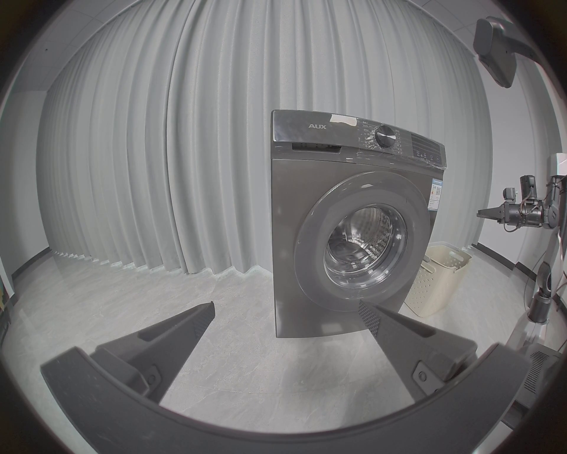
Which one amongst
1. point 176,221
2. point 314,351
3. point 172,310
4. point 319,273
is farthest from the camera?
point 176,221

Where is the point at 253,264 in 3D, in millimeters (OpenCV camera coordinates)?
(-213, 277, 1103)

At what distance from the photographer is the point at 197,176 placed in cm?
81.5

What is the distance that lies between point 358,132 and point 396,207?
25.1 cm

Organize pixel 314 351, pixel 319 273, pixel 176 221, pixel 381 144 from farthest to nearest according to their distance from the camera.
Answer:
pixel 176 221 > pixel 314 351 > pixel 319 273 > pixel 381 144

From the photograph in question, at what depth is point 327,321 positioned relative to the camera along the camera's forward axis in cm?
55.5

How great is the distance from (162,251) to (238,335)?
2.702ft

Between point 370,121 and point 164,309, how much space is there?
4.101 feet

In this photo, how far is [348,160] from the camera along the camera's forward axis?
348 millimetres

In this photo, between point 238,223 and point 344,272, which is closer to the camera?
point 344,272

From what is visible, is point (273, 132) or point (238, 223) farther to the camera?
point (238, 223)

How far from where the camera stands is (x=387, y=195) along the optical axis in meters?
0.390

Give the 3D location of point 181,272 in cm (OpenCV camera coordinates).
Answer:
(-78.7, 35.6, 103.3)

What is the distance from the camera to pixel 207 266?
42.57 inches

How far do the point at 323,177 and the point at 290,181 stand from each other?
0.277 ft

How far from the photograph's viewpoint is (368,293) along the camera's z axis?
0.513m

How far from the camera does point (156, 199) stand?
835 millimetres

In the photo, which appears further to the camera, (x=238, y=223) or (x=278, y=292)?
(x=238, y=223)

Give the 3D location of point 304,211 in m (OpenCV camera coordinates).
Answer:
(0.057, -0.039, 0.400)

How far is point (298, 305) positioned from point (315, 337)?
261 mm

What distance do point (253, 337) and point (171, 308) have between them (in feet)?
1.725

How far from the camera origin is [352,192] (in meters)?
0.385

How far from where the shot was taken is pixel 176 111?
663mm
